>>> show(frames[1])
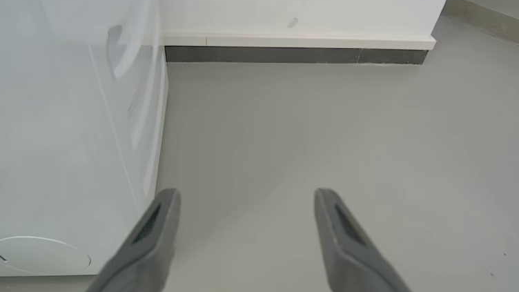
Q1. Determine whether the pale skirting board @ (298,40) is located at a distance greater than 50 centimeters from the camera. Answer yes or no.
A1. Yes.

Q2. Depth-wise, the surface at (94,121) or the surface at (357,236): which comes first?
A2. surface at (357,236)

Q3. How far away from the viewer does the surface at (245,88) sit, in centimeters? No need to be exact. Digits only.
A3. 83

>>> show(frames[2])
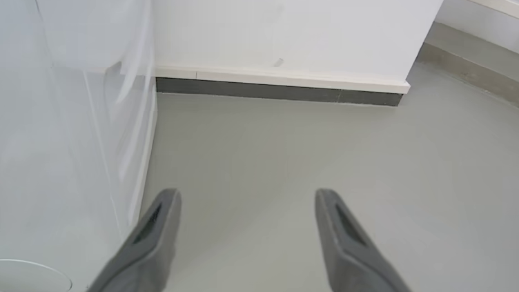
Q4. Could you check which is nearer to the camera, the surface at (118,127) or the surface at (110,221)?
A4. surface at (110,221)

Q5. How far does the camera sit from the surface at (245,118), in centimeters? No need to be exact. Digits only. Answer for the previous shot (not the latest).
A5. 75

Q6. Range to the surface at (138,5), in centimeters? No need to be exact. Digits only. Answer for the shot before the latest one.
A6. 50

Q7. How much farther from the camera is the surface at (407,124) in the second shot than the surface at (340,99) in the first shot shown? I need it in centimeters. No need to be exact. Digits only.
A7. 13

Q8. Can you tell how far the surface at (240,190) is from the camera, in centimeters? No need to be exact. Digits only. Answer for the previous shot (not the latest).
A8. 61

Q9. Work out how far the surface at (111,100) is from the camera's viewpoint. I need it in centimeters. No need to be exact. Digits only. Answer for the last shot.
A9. 38

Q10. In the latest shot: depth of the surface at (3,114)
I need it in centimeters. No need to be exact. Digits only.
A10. 24

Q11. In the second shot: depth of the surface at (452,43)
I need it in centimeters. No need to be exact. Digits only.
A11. 127

